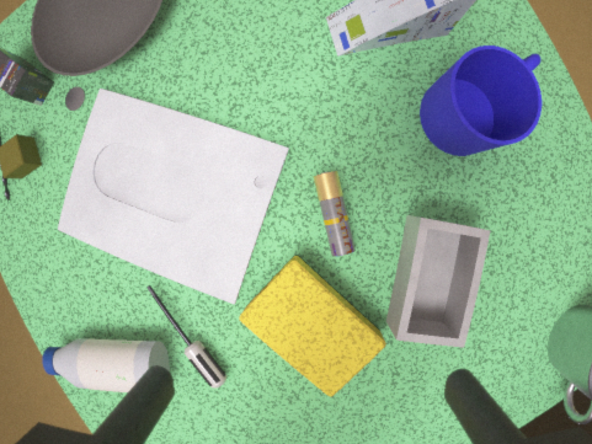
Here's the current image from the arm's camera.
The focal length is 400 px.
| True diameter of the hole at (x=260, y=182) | 11 mm |
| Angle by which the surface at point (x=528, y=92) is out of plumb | 0° |
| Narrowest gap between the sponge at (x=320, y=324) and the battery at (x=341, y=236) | 20 mm |
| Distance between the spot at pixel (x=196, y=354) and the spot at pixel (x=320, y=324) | 120 mm |
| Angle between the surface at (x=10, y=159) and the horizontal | 0° |
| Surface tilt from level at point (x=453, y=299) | 89° |
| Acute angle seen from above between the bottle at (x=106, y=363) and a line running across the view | 4° |
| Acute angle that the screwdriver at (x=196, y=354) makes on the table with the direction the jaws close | 55° |
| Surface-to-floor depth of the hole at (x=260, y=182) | 4 mm |
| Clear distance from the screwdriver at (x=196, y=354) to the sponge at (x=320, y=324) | 53 mm |
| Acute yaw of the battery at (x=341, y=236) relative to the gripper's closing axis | 76° |
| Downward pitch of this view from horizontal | 85° |
